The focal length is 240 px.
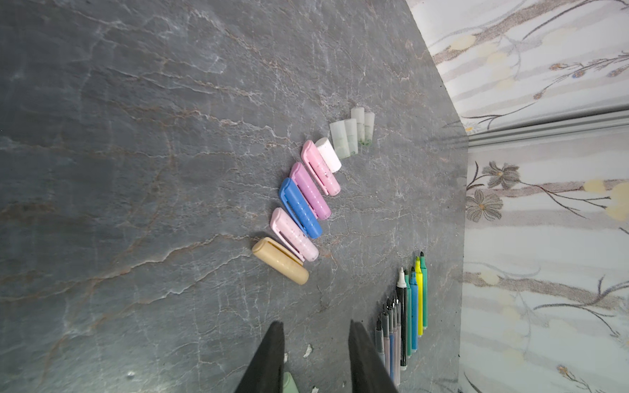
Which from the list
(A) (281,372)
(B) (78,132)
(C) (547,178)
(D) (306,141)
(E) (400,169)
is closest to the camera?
(A) (281,372)

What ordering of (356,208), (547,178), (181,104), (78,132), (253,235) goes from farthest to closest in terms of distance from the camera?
(547,178)
(356,208)
(253,235)
(181,104)
(78,132)

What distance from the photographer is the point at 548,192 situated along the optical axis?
65.6 cm

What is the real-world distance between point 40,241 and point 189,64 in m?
0.114

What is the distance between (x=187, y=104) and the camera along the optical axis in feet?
0.494

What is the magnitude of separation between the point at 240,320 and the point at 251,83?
0.545 ft

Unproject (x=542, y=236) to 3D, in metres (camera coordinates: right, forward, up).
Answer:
(0.627, 0.643, -0.102)

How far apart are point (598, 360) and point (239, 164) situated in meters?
0.872

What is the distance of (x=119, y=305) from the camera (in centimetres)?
12.5

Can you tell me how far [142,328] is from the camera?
0.132m

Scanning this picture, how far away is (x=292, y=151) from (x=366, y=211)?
0.134 m

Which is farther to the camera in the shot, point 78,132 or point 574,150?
point 574,150

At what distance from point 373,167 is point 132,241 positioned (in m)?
0.262

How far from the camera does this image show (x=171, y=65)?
0.473ft

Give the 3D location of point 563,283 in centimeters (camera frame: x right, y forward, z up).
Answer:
(63.6, 59.6, -20.7)

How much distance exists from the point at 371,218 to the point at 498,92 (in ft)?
1.924

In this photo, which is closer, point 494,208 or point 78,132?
point 78,132

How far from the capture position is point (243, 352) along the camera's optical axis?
0.176 metres

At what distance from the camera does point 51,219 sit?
10.9 centimetres

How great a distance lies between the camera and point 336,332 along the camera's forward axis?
25.5 centimetres

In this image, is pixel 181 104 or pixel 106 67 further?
pixel 181 104

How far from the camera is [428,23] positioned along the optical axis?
476mm

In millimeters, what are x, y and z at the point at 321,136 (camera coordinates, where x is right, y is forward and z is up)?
(8, 241, 57)
